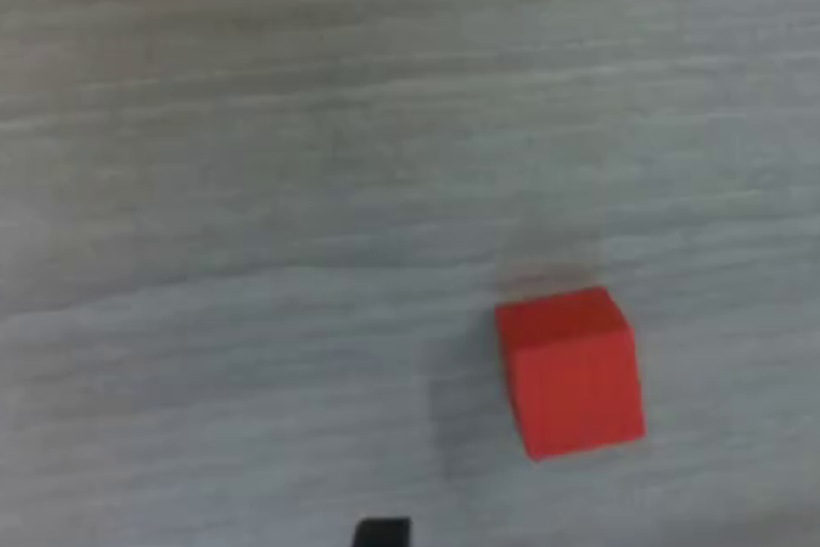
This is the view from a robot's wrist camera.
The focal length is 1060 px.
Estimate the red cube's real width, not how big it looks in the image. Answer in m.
Around 0.026 m across.
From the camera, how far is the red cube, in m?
It's roughly 0.217 m from the lens.
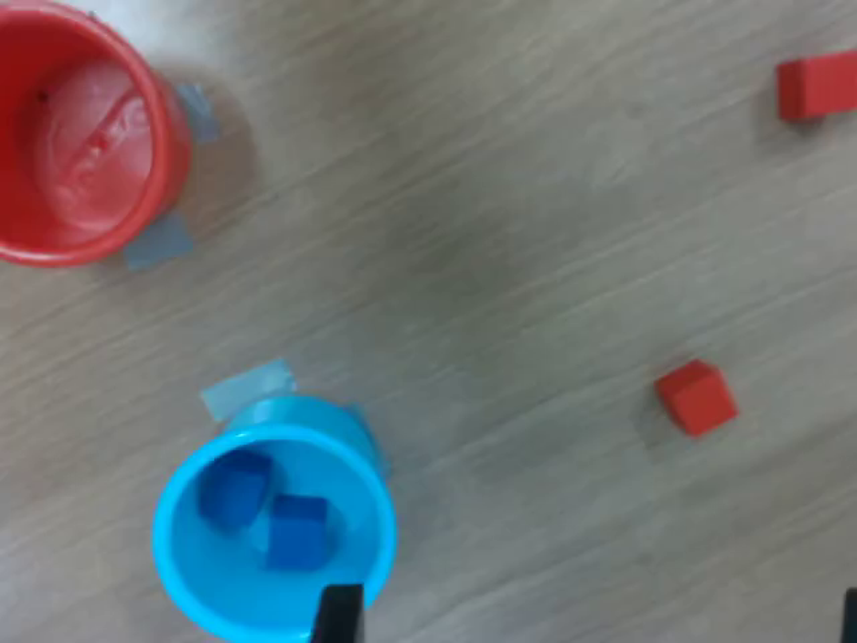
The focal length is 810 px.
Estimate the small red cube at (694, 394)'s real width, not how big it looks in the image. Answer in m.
Around 0.030 m across.
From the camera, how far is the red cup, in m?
It's roughly 0.369 m from the lens.
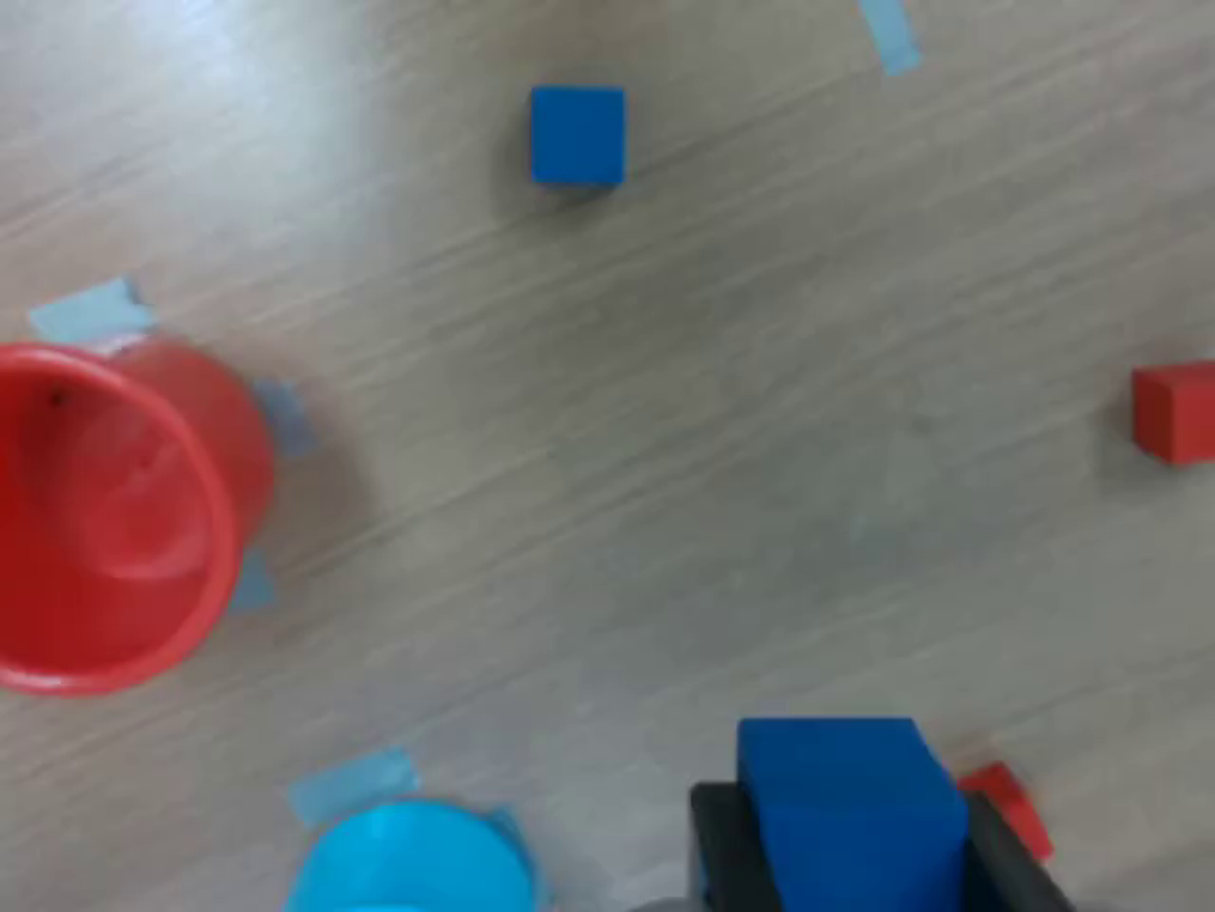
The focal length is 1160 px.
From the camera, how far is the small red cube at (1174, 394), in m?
It's roughly 0.347 m from the lens.
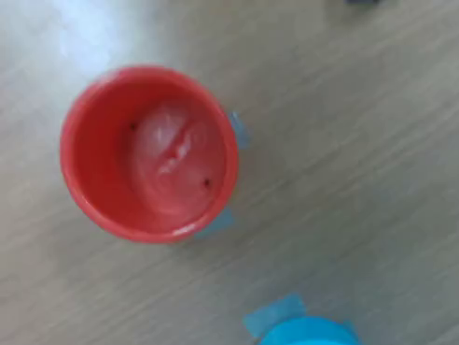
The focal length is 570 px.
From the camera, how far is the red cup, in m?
It's roughly 0.379 m from the lens.
